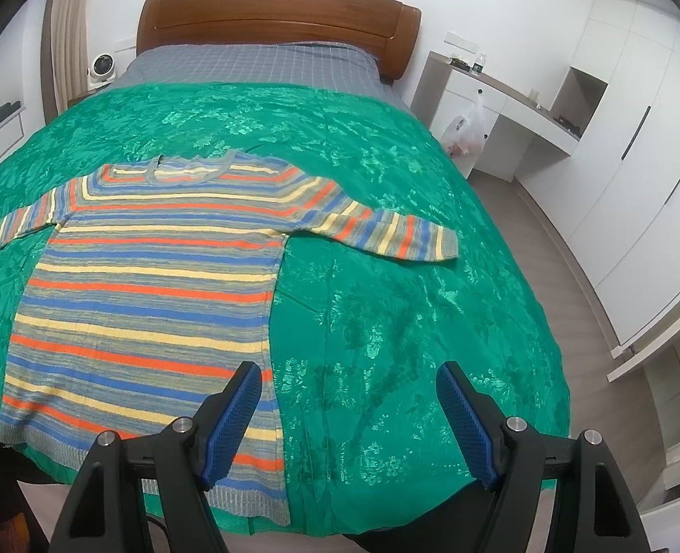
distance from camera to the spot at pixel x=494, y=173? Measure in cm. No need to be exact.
Close to 218 centimeters.
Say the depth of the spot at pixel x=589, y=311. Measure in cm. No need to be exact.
About 133 centimeters from the camera.
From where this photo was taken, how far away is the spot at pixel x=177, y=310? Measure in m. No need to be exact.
I'd estimate 0.26 meters.
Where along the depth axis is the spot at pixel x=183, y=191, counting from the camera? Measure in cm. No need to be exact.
I'd estimate 38 centimeters.
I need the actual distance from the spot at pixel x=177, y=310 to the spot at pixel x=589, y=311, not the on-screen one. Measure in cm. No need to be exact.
About 209 centimeters apart.
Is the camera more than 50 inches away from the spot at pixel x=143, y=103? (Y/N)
N
